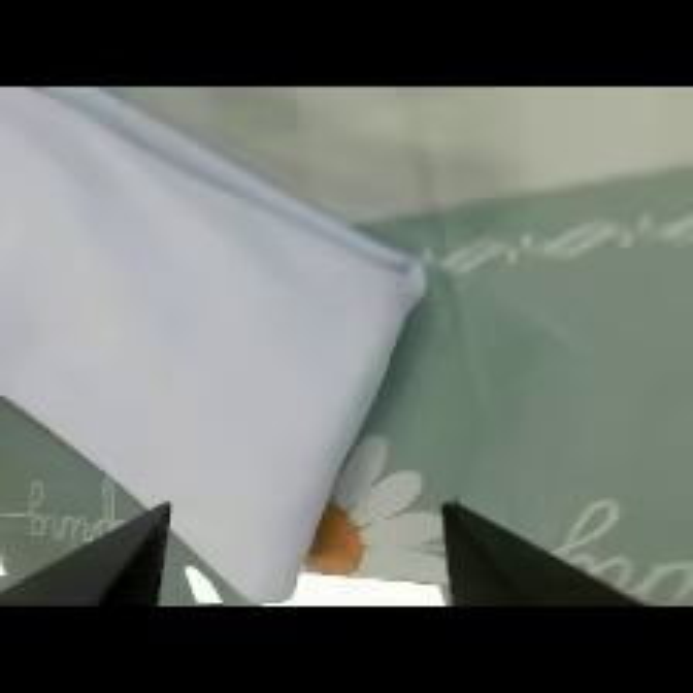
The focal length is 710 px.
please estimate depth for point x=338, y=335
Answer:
280 mm.
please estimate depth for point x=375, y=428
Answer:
284 mm.
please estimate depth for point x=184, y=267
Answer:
315 mm.
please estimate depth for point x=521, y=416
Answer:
247 mm.
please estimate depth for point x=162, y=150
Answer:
307 mm.
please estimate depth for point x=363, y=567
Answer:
304 mm.
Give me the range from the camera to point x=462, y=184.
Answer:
243 mm.
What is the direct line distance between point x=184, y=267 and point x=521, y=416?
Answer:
158 mm.
